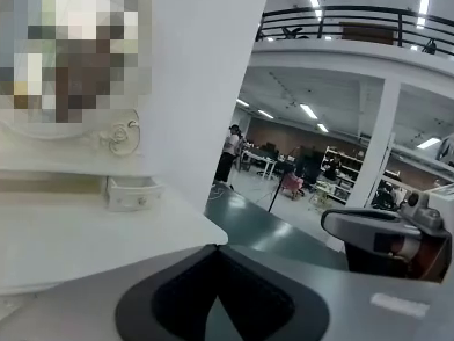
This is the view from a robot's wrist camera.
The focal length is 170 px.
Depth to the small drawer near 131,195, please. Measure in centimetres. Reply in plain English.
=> The small drawer near 131,195 lies at roughly 46 centimetres from the camera.
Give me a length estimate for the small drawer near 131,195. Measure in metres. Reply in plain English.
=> At its longest, the small drawer near 131,195 measures roughly 0.16 metres.
